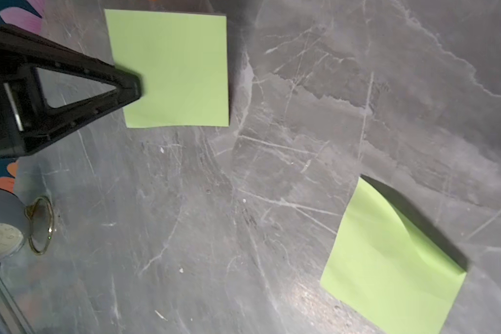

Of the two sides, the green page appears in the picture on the left.
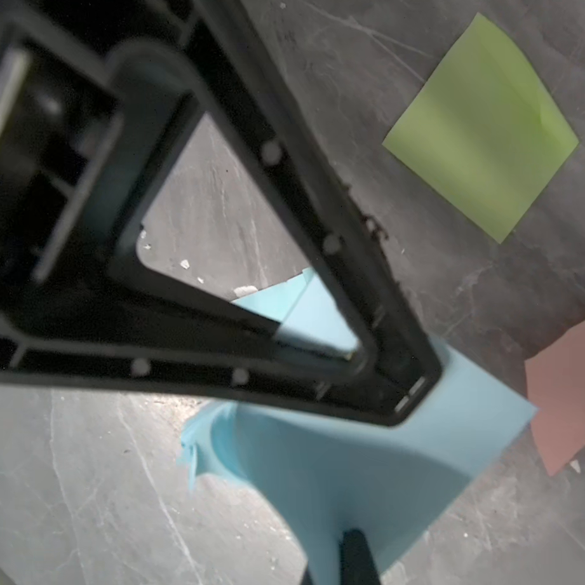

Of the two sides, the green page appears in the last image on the right.
